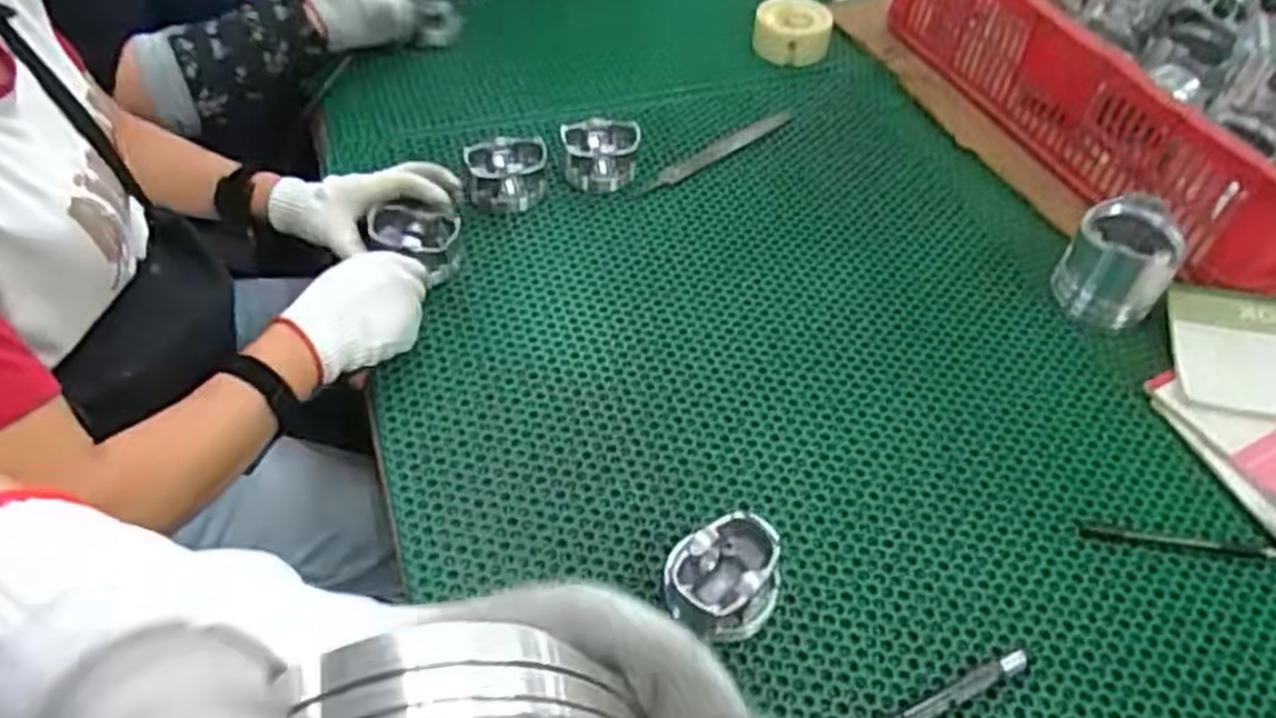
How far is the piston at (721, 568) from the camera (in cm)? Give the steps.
Endpoints: (728, 513), (728, 643)
Actual size ≈ 9.4 cm
Apparent size = 643 - 513 = 130 px
Focal length ≈ 880 px
Depth = focal length × actual size / apparent size = 880 × 9.4 / 130 = 63.6 cm
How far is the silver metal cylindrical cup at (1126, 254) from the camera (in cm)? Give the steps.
Endpoints: (1156, 196), (1085, 325)
Actual size ≈ 14.0 cm
Apparent size = √((1156 - 1085)² + (325 - 196)²) = 147 px
Depth = focal length × actual size / apparent size = 880 × 14.0 / 147 = 83.8 cm
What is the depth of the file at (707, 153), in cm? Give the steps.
Endpoints: (638, 193), (791, 111)
Actual size ≈ 19.3 cm
Apparent size = √((791 - 638)² + (193 - 111)²) = 174 px
Depth = focal length × actual size / apparent size = 880 × 19.3 / 174 = 97.6 cm
